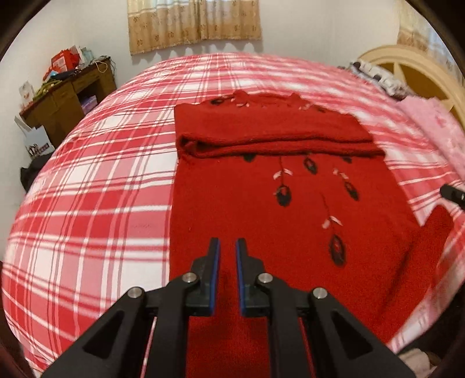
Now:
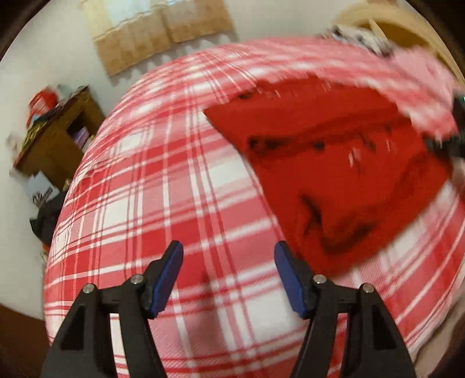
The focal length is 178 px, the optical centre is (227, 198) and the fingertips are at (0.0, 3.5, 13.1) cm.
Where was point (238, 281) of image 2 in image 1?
[125, 244]
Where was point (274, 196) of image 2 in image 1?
[180, 188]
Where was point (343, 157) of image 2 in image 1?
[269, 170]
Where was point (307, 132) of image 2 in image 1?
[243, 141]
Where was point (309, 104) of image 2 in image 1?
[266, 117]
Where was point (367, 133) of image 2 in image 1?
[315, 155]
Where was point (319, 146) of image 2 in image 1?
[250, 156]
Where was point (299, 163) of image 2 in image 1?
[219, 166]
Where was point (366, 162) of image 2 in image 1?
[294, 180]
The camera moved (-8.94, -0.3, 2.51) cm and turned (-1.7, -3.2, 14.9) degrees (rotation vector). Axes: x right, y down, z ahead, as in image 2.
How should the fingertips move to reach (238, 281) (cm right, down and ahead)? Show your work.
Match in image 1: (125, 244)
Lens distortion: too large to triangulate
Estimated depth ~ 13.7 cm
Right of the camera ~ 0.9 cm
Down from the camera ~ 6.9 cm
From the fingertips = (right, down, depth) - fingertips = (0.9, 6.9, 13.7) - (0.0, 3.5, 13.1) = (0.9, 3.4, 0.6) cm
Between the fingers? no
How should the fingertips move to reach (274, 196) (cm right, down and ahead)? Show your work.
Match in image 1: (180, 188)
Lens distortion: small
With the camera's turn undone = (180, 188) rotated by (1.7, 3.2, -14.9) degrees = (189, 194)
Parallax in x = 189 - 274 = -85 px
Pixels from centre = 189 - 227 = -38 px
Depth = (focal length * move right - pixels from centre * move ahead) / parallax = (178 * (-8.94) - (-38) * 2.51) / (-85) = (-1591.32 - (-95.38)) / (-85) = -1495.94 / (-85) = 17.6 cm
Right of the camera = (x - centre x) * depth / focal length = (274 - 227) * 17.6 / 178 = 4.6 cm
Down from the camera = (y - centre y) * depth / focal length = (196 - 198) * 17.6 / 178 = -0.2 cm
From the fingertips = (right, down, depth) - fingertips = (4.6, -0.2, 17.6) - (0.0, 3.5, 13.1) = (4.6, -3.7, 4.5) cm
Between the fingers? no
